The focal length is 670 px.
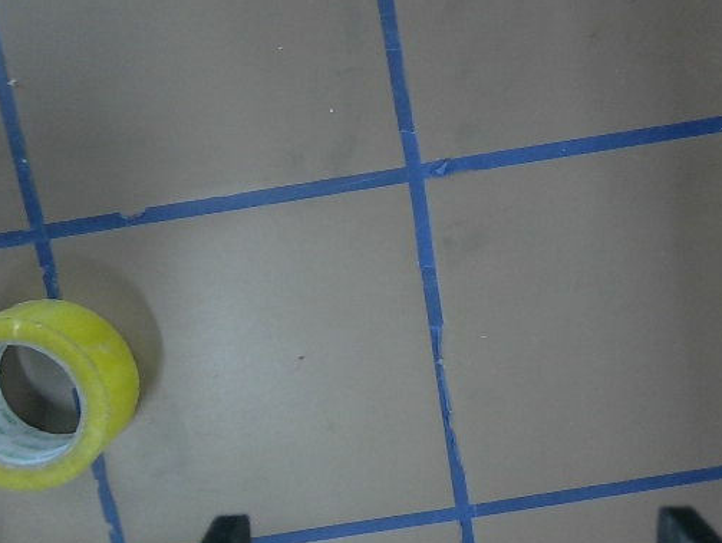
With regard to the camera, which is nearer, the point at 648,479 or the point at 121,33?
the point at 121,33

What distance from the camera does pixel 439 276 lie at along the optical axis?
0.44 metres

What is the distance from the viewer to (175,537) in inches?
18.86

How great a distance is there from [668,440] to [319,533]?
0.26 meters

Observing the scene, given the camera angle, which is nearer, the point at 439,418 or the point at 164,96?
the point at 164,96

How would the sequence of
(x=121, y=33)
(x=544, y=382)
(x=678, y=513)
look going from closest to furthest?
1. (x=678, y=513)
2. (x=121, y=33)
3. (x=544, y=382)

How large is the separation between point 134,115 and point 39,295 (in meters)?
0.14

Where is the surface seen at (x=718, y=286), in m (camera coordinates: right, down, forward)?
(0.240, 0.010, 0.434)

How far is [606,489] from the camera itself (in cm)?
46.1

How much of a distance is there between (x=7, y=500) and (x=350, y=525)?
24.1 centimetres

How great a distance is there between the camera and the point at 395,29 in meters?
0.41

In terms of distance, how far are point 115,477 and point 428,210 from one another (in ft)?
0.94

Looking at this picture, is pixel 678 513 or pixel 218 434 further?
pixel 218 434

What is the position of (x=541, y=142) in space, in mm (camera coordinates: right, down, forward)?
(116, -82, 423)

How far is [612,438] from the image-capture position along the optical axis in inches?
17.92

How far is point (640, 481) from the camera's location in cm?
46.0

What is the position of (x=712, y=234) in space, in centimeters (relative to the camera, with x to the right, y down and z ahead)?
(23.2, -2.4, 42.9)

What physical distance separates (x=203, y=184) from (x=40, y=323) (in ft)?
0.42

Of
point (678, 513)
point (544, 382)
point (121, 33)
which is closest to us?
point (678, 513)

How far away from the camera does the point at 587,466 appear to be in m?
0.46

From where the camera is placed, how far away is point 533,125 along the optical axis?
421 mm

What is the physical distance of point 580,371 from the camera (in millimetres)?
448

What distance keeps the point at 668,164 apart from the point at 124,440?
1.342 ft
